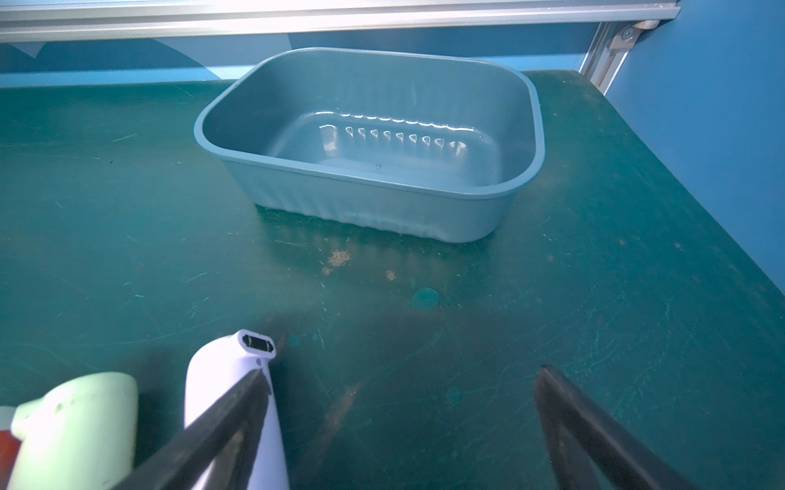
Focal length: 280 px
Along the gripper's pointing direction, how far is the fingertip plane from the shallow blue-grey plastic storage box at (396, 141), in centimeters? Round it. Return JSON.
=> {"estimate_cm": 24}
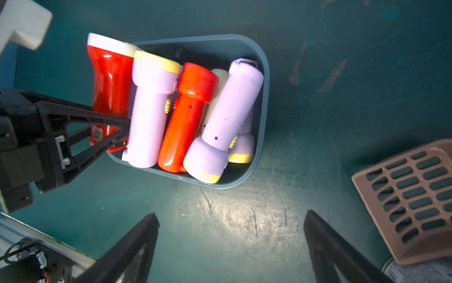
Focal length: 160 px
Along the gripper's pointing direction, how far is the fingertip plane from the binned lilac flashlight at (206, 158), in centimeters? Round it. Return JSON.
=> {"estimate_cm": 8}
